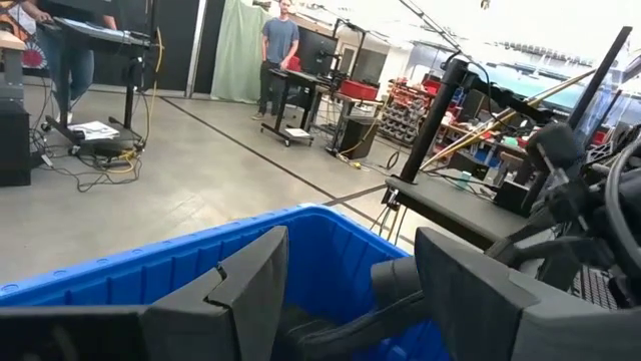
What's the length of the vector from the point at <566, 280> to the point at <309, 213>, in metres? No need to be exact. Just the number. 0.4
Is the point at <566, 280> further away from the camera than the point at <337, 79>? no
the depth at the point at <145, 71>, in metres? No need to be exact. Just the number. 2.8
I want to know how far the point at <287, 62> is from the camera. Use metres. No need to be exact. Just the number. 4.5
